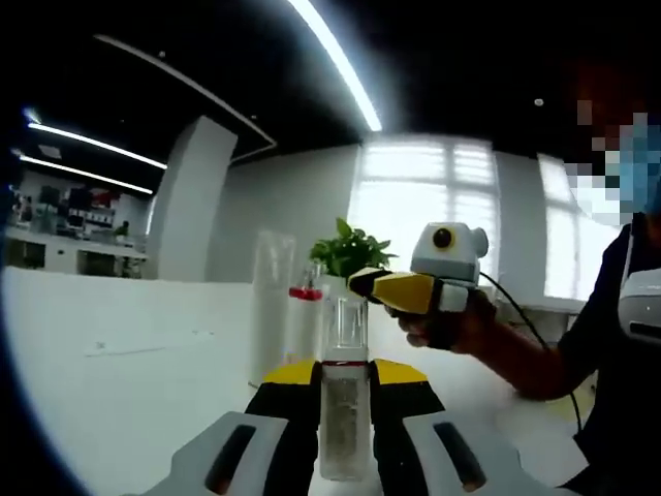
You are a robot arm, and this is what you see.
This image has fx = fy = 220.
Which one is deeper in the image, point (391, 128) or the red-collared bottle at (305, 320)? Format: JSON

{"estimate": "point (391, 128)"}

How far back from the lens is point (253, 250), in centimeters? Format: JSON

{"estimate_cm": 306.2}

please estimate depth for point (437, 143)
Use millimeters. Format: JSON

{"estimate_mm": 2276}

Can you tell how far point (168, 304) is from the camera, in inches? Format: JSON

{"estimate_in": 17.4}

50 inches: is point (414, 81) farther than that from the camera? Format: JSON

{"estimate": true}

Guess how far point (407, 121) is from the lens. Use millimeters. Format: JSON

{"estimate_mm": 2335}

